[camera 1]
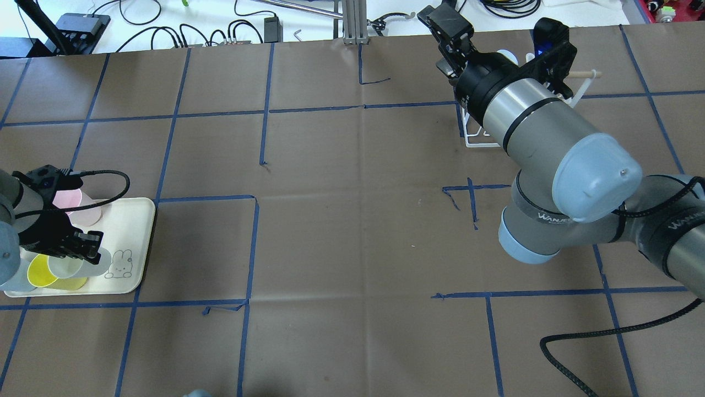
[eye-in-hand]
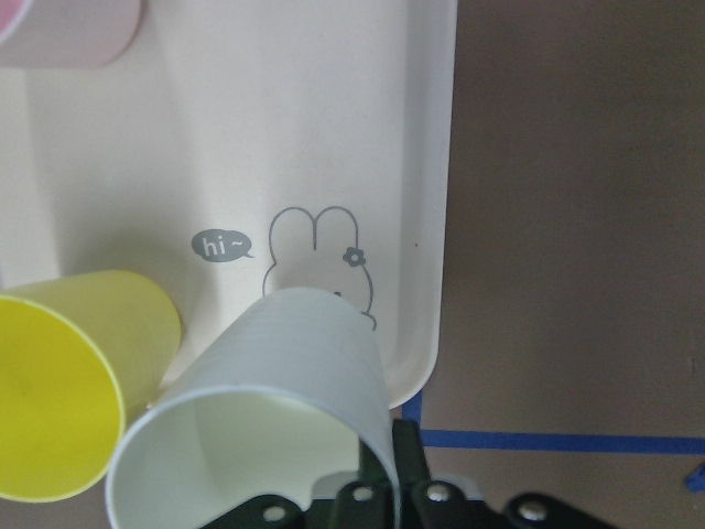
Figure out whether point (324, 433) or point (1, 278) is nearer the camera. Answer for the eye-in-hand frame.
point (324, 433)
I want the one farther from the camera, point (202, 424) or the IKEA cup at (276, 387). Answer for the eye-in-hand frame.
point (202, 424)
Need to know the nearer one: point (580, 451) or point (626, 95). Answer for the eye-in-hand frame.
point (626, 95)
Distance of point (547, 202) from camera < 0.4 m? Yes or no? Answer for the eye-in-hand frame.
Yes.
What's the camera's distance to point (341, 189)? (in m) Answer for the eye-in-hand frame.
0.234
